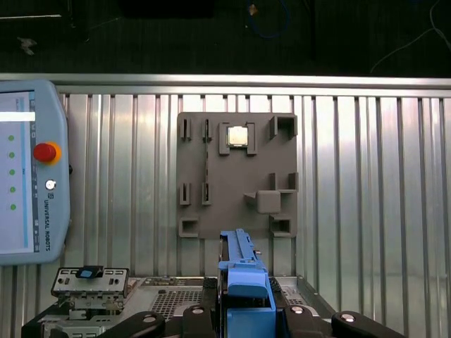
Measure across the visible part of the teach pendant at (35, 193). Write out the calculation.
Actual size ≈ 29.2 cm
Edges: (35, 79), (35, 263)
Size in pixels = 263 - 79 = 184 px
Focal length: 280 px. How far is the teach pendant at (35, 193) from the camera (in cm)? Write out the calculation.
Depth = focal length · actual size / size in pixels = 280 · 29.2 / 184 = 44.4 cm
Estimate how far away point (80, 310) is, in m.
0.347
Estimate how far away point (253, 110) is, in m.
0.494
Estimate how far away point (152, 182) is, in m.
0.482
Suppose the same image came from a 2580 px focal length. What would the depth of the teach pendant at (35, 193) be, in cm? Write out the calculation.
Depth = focal length · actual size / size in pixels = 2580 · 29.2 / 184 = 409.4 cm
